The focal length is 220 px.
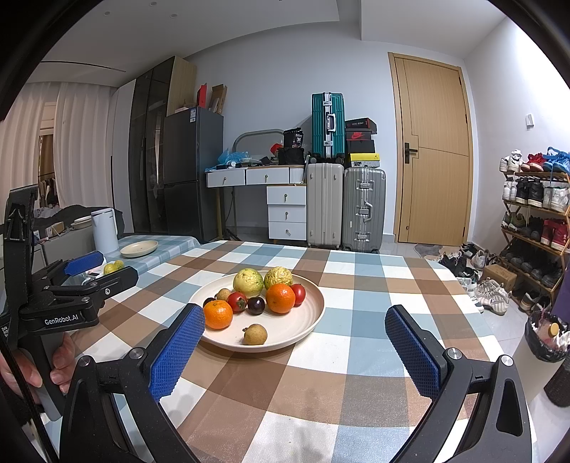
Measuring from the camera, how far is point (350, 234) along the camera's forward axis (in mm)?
2207

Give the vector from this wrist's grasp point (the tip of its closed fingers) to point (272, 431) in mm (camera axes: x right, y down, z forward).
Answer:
(-25, 157, 36)

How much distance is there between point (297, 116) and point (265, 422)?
3333 millimetres

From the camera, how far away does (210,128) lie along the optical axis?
2625mm

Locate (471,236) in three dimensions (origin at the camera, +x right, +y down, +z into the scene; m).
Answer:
(2.846, -0.161, 2.694)

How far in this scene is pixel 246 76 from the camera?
106.31 inches

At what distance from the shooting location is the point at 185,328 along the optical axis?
3.63 inches

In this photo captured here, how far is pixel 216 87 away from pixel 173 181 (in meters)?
1.737

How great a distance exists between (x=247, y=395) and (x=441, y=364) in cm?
23.0

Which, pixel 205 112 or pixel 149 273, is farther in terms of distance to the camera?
pixel 205 112

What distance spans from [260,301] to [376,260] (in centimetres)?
39.8

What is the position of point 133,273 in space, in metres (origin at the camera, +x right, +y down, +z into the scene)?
(-0.138, 0.023, 0.149)

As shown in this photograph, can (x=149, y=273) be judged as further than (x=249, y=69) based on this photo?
No

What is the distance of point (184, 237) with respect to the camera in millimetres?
1244

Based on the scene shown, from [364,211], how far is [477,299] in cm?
136.2

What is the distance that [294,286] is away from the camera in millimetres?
408

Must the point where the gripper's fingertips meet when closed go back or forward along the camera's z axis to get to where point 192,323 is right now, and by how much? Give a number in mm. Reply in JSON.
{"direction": "back", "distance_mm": 30}

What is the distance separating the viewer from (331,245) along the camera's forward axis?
7.549 ft

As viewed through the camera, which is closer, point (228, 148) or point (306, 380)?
point (306, 380)

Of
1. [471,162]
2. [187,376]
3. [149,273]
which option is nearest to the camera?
[187,376]

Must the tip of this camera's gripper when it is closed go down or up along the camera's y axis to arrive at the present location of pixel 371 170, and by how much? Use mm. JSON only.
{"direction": "up", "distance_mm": 790}

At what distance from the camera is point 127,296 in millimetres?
397

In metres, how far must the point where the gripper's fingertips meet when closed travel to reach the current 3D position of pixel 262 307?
0.260

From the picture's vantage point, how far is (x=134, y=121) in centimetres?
262.8

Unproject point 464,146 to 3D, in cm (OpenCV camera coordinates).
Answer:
(261.3, -153.9, 236.7)

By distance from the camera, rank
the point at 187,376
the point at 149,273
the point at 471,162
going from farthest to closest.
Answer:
1. the point at 471,162
2. the point at 149,273
3. the point at 187,376

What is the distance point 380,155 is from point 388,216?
35.21 inches
